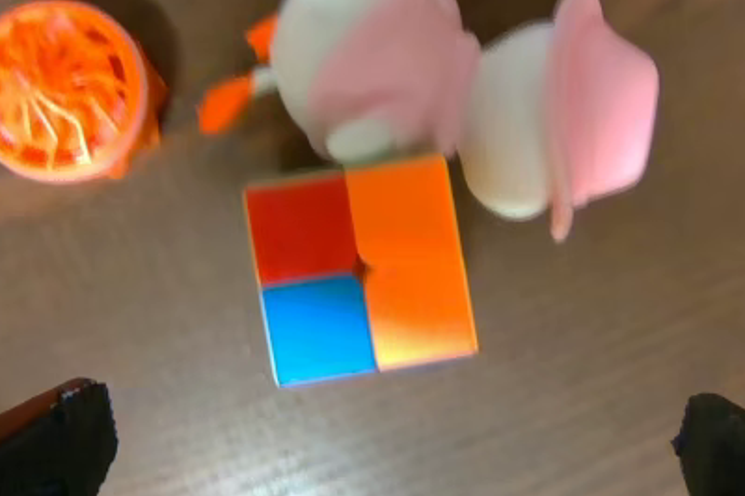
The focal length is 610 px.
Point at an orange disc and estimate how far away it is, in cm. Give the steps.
Position in the image: (64, 79)
Opposite edges: (62, 0), (62, 181)
Span in pixels = 181 - 0 = 181 px
Physical span ~ 5.2 cm
Depth = focal length * physical span / span in pixels = 610 * 5.2 / 181 = 17.5 cm
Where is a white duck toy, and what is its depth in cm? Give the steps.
Position in the image: (539, 107)
Opposite edges: (271, 18), (650, 135)
Span in pixels = sqrt((650 - 271)**2 + (135 - 18)**2) = 397 px
Physical span ~ 10.2 cm
Depth = focal length * physical span / span in pixels = 610 * 10.2 / 397 = 15.7 cm
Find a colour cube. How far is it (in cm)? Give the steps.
Position in the image: (362, 273)
Opposite edges: (344, 170), (377, 371)
Span in pixels = sqrt((377 - 344)**2 + (371 - 170)**2) = 204 px
Physical span ~ 4.9 cm
Depth = focal length * physical span / span in pixels = 610 * 4.9 / 204 = 14.7 cm
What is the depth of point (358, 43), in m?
0.147
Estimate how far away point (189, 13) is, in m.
0.195
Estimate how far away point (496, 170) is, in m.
0.158
